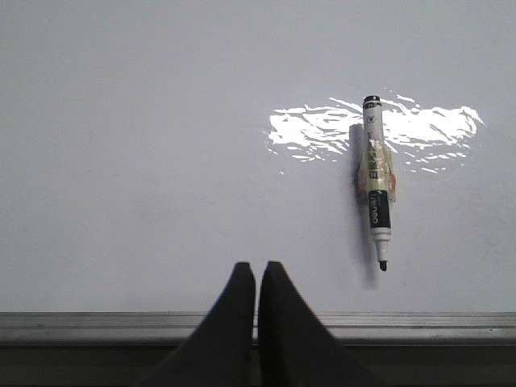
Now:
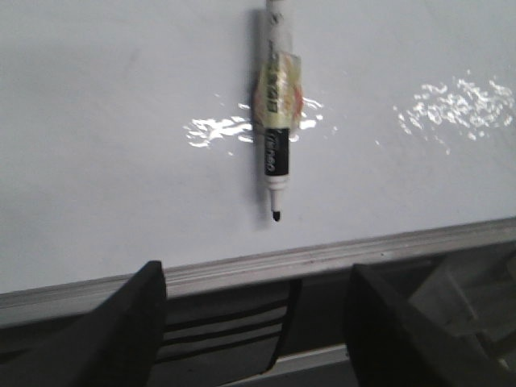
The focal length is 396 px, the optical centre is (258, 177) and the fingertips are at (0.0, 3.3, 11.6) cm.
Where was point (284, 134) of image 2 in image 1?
[384, 195]
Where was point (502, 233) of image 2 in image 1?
out of view
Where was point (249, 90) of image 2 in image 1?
[353, 174]
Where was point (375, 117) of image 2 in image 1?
[458, 202]
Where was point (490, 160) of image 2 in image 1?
out of view
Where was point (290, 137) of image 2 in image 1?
[389, 200]
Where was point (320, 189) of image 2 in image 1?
[419, 259]
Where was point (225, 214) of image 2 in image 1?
[338, 269]
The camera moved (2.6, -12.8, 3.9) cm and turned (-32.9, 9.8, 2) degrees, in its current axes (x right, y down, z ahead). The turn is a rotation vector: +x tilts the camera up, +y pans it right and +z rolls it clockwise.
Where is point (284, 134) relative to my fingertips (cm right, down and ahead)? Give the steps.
Match in image 1: (384, 195)
Lens distortion: small
With the camera's turn undone = (384, 195) rotated by (32.9, -9.8, -2) degrees = (321, -54)
Parallax in y = -54 - 134 = -188 px
Pixels from centre = -54 - 177 = -231 px
Depth = (focal length * move down - pixels from centre * move ahead) / parallax = (396 * (-12.8) - (-231) * 3.9) / (-188) = (-5068.8 - (-900.9)) / (-188) = -4167.9 / (-188) = 22.2 cm
Right of the camera = (x - centre x) * depth / focal length = (284 - 258) * 22.2 / 396 = 1.5 cm
Down from the camera = (y - centre y) * depth / focal length = (134 - 177) * 22.2 / 396 = -2.4 cm
Offset = (right, down, depth) - fingertips = (1.5, -2.4, 22.2) - (0.0, 3.3, 11.6) = (1.5, -5.7, 10.6) cm
Would the fingertips close on that exact spot? no
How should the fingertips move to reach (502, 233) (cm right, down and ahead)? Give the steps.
Match in image 1: out of view, so can't triangulate
Estimated depth: about 29.4 cm
Right of the camera: about 17.9 cm
Down from the camera: about 4.1 cm
Offset = (right, down, depth) - fingertips = (17.9, 4.1, 29.4) - (0.0, 3.3, 11.6) = (17.9, 0.8, 17.8) cm
Would the fingertips close on that exact spot? no
